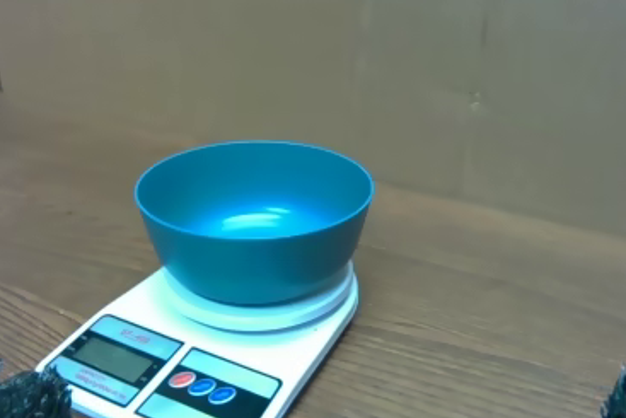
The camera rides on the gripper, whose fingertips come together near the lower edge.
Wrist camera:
- How far is the scale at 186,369 from my fingertips? Tell me briefly.
- 26.8cm.
- Report the distance the bowl at 251,203 lies ahead of the fingertips along the gripper's heading. Answer in a sentence.
- The bowl at 251,203 is 35.4cm ahead.
- How far left/right must the TCP travel to sit in line with the bowl at 251,203? Tell me briefly.
- 7.8cm left, approximately.
